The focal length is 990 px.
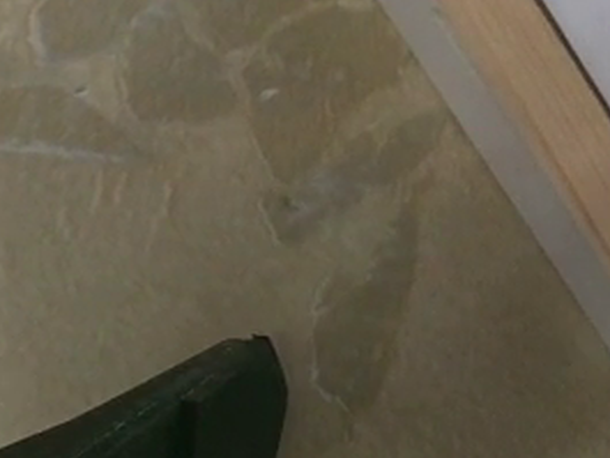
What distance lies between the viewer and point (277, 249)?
160 mm

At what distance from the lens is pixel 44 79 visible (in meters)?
0.156

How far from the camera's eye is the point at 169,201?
0.519ft

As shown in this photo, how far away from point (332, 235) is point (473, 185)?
0.024 m

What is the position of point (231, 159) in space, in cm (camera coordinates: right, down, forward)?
(-1.0, -1.1, 15.9)

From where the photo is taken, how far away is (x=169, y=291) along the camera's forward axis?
158 millimetres

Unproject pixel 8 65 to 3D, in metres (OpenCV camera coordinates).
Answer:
(-0.040, -0.023, 0.156)

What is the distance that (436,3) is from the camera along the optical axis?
0.150 metres

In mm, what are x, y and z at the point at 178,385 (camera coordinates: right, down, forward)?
(-14, 19, 129)

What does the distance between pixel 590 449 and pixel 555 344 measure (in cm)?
2.0

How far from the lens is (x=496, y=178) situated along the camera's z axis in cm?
16.4

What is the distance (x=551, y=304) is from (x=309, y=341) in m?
0.040

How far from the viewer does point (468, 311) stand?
6.44 inches

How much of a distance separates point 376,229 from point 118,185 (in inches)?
1.51

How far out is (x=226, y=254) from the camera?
0.159 metres

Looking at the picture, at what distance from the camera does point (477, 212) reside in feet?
0.537
